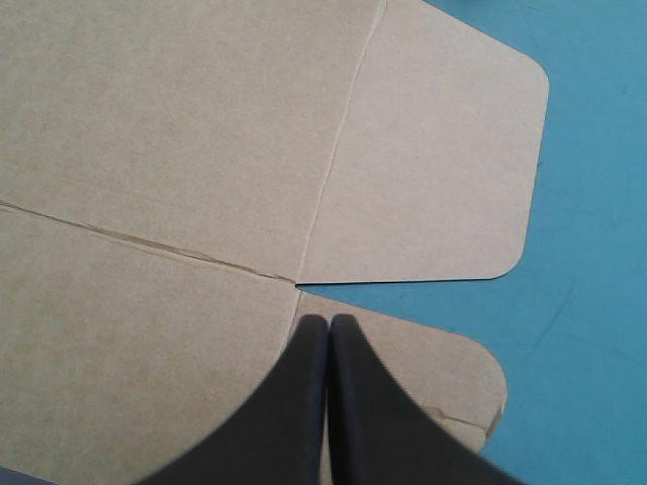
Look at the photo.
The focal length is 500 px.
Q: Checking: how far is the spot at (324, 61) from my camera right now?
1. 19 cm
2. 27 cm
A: 2.
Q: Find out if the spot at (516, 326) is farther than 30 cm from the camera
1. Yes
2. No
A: 2.
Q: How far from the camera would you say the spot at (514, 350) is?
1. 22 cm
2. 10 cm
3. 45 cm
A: 1.
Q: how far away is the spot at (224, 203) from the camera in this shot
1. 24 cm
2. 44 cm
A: 1.
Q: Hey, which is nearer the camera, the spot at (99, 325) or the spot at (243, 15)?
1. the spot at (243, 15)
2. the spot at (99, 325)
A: 2.
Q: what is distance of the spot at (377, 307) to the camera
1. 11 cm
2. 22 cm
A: 2.
